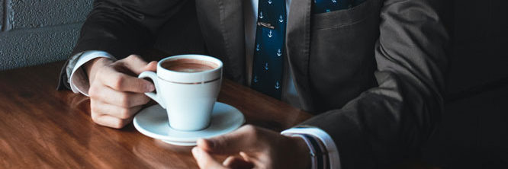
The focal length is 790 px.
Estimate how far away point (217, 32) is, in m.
1.41
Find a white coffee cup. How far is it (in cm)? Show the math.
Pixel: (186, 90)
Opposite edges: (180, 55), (194, 130)
Apparent span = sqrt((194 - 180)^2 + (130 - 55)^2) = 76 px
Actual span ≈ 9.9 cm
Distance = focal length * actual span / apparent span = 790 * 9.9 / 76 = 102.9 cm
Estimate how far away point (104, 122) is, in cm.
106.5
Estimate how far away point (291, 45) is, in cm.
127.7
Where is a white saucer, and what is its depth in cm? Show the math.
Pixel: (173, 136)
Opposite edges: (134, 126), (244, 121)
Apparent span = sqrt((244 - 134)^2 + (126 - 121)^2) = 110 px
Actual span ≈ 14.7 cm
Distance = focal length * actual span / apparent span = 790 * 14.7 / 110 = 105.6 cm
